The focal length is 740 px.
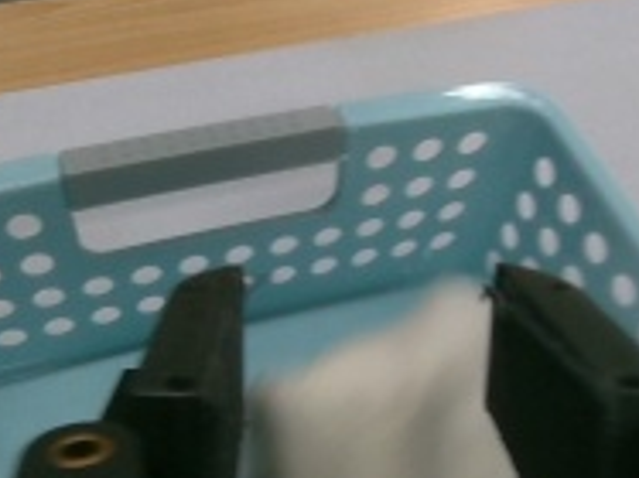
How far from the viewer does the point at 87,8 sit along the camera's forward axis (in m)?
0.40

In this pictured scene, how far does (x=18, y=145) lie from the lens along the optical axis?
1.007ft

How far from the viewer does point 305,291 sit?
265 mm

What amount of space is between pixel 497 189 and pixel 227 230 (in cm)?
9.2

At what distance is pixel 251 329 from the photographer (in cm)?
26.4

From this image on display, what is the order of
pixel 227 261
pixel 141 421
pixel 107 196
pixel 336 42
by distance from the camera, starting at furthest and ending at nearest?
1. pixel 336 42
2. pixel 227 261
3. pixel 107 196
4. pixel 141 421

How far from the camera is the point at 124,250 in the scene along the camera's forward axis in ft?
0.73

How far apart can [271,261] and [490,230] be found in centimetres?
7.8

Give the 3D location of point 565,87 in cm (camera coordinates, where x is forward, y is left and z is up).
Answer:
(36.5, -11.7, 7.2)

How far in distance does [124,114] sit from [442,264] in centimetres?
15.2

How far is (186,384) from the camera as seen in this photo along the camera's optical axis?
0.07m

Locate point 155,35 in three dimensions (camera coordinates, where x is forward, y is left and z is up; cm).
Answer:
(39.0, 8.6, 10.6)

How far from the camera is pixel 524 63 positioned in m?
0.37

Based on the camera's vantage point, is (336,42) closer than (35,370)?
No

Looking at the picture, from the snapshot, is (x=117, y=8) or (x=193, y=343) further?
(x=117, y=8)

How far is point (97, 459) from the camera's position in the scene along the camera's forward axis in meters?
0.07

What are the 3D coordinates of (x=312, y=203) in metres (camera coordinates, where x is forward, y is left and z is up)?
(0.304, 0.003, 0.014)

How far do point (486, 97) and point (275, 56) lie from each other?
0.502 ft

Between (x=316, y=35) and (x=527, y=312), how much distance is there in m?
0.33

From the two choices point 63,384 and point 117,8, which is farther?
point 117,8

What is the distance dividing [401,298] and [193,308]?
0.634ft

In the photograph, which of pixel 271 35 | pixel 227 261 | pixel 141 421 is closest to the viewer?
pixel 141 421

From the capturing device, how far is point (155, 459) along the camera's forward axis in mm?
72
